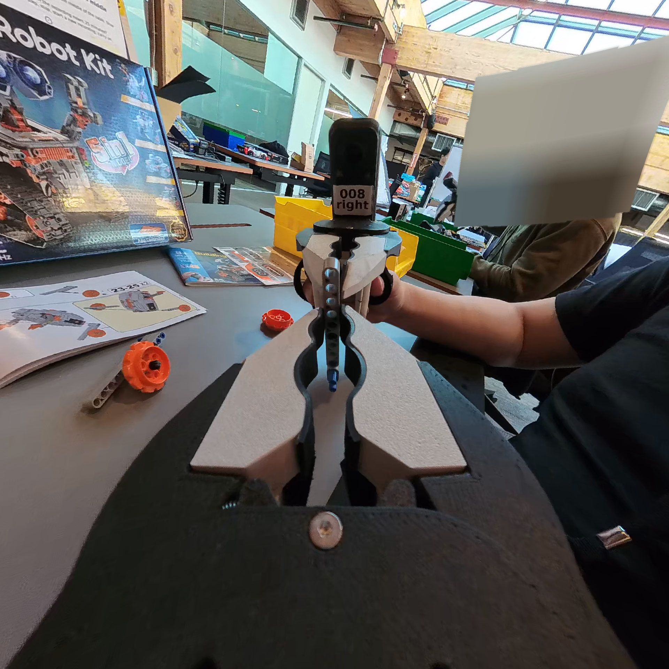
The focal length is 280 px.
Please identify which of the point at (115, 206) and the point at (363, 158) is nearest the camera.
the point at (363, 158)
Please identify which of the point at (646, 654) and the point at (77, 168) is nearest the camera.
the point at (646, 654)
Please identify which of the point at (626, 444) and the point at (388, 221) is nearest the camera.
the point at (626, 444)
From the camera, how far is the point at (554, 477)?
22.5 cm
Distance, the point at (388, 221) to the point at (363, 158)?
75.0 cm
